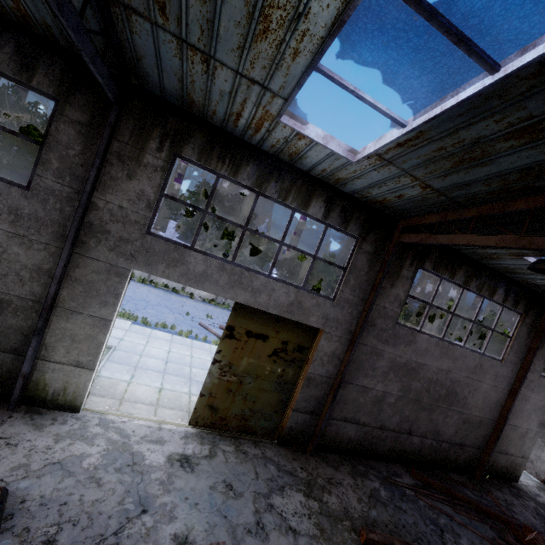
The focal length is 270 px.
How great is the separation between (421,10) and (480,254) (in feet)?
27.0

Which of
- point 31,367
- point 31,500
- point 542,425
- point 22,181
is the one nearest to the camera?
point 31,500

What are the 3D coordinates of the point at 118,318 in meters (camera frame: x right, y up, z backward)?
(-7.43, -2.24, -13.17)

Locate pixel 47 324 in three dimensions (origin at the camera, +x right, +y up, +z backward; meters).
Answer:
(-5.23, -1.22, -6.32)

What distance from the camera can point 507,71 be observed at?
10.5ft

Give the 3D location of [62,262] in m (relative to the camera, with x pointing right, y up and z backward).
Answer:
(-4.63, 0.22, -6.02)

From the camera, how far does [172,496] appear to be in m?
5.68

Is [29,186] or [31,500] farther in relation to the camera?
[29,186]

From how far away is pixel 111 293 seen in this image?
21.6ft

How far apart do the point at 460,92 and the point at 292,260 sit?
24565 mm

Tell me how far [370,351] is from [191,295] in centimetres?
1714

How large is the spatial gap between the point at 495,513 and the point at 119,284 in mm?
13593

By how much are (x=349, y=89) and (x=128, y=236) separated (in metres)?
5.55

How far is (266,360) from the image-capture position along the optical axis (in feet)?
26.9

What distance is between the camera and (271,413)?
8508 millimetres

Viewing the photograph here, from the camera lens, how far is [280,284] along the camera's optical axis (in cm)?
773

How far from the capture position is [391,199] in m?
7.34

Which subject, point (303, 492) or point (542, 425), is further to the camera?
point (542, 425)

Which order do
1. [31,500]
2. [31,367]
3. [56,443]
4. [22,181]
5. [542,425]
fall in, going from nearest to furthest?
[31,500] → [56,443] → [31,367] → [542,425] → [22,181]

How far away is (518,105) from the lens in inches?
140

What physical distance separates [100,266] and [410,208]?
317 inches

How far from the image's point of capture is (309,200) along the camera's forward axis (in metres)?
7.59

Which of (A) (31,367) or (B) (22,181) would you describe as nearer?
(A) (31,367)
